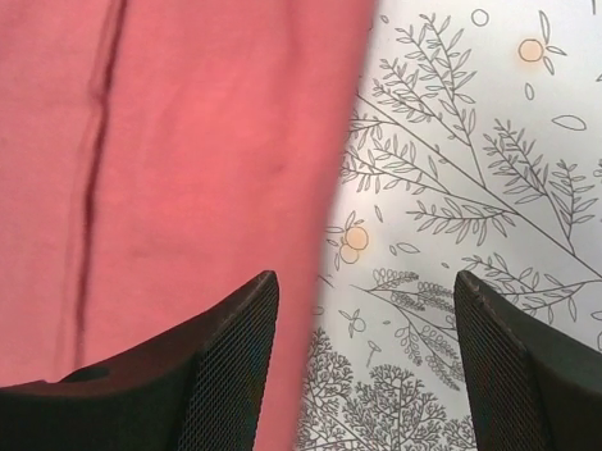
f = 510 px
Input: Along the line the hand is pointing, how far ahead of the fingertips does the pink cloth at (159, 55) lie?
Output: 4.7 in
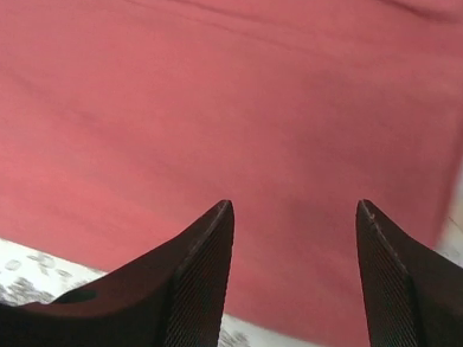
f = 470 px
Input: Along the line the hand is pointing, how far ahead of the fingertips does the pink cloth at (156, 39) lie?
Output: 3.9 in
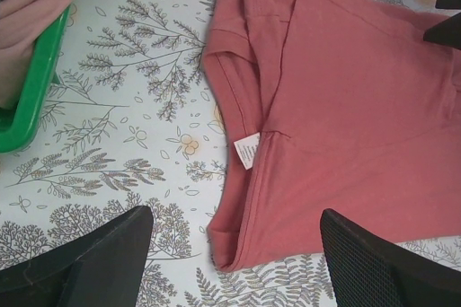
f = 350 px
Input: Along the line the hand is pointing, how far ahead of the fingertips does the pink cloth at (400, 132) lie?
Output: 7.6 in
